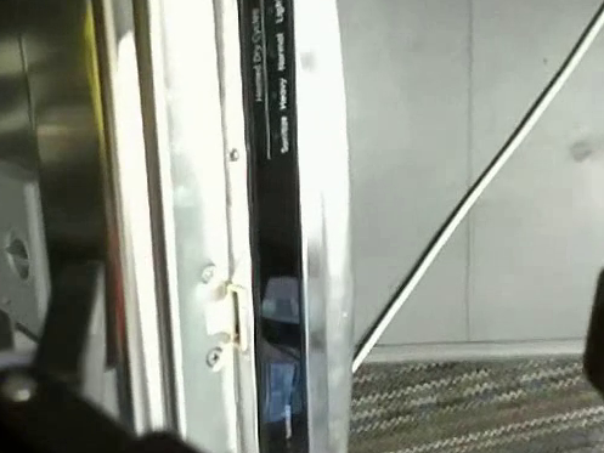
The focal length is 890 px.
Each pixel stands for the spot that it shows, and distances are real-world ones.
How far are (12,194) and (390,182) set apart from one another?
2.275 feet

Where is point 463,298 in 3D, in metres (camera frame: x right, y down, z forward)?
(0.206, 0.092, 1.198)

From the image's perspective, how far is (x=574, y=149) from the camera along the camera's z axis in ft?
3.789

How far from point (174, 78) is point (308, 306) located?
0.125 metres

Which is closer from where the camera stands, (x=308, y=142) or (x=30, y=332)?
(x=308, y=142)

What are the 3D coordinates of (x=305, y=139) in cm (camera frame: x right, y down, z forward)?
(0.1, -4.1, 41.7)

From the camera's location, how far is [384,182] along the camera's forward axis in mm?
1142

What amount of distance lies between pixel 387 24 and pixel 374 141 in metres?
0.143

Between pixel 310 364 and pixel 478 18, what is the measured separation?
76.2 cm

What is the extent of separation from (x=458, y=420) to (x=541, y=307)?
188 mm

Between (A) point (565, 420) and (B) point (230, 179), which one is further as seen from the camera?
(A) point (565, 420)

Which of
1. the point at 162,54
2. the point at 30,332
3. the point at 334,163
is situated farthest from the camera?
the point at 30,332

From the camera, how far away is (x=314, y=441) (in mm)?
437

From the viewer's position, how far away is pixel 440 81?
3.648ft

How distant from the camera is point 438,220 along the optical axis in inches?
45.84

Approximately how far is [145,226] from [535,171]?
835 millimetres

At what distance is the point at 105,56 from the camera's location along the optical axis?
38.5cm

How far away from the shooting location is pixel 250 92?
40.0 centimetres

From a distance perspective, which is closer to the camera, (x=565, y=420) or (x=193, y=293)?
(x=193, y=293)

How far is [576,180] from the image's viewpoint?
3.828 feet

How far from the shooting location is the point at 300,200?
1.381 ft

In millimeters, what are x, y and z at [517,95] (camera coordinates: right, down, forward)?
(258, -161, 1126)

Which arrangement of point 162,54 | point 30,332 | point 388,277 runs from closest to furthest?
point 162,54
point 30,332
point 388,277
